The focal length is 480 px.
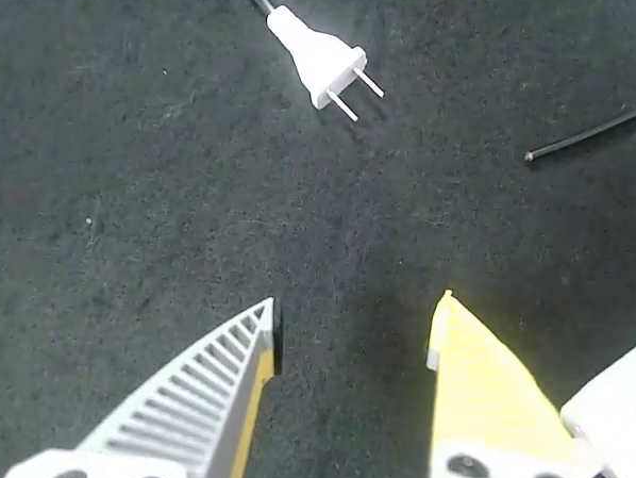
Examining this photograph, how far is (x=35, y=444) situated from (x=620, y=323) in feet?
0.681

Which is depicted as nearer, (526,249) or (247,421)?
(247,421)

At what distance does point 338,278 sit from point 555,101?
0.332 feet

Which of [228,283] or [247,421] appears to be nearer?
[247,421]

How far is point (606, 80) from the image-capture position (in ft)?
0.587

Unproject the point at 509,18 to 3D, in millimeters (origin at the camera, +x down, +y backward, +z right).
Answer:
(-81, -182, 71)

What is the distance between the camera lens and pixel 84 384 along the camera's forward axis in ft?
0.557

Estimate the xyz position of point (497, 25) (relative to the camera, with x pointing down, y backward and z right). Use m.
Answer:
(-0.079, -0.182, 0.066)

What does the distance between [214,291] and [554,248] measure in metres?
0.121

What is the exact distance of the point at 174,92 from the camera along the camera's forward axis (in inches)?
7.15

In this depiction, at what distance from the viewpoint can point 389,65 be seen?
18.1 centimetres

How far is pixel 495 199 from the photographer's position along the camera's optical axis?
0.573 feet

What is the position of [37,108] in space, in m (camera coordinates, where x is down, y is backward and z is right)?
(-0.050, -0.182, -0.107)

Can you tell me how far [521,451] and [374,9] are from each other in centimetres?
16.0

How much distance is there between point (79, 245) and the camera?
176 millimetres

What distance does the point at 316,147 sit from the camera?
17.8 cm

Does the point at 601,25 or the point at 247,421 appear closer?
the point at 247,421

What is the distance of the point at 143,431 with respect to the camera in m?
0.084

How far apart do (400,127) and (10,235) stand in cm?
15.0

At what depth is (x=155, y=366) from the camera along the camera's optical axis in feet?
0.557

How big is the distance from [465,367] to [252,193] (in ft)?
0.334
